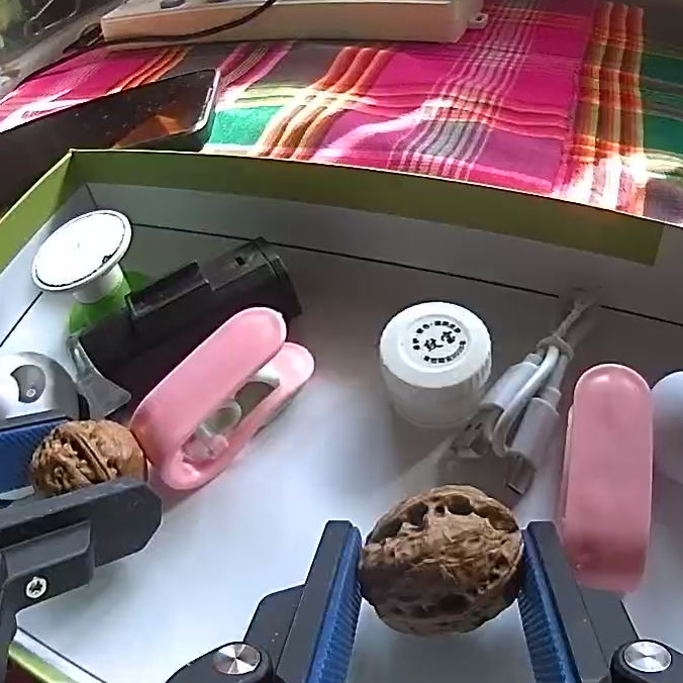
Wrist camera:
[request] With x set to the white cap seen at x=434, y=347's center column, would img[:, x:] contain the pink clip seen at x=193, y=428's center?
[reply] No
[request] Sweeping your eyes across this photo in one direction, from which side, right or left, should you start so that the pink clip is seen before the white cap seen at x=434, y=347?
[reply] Left
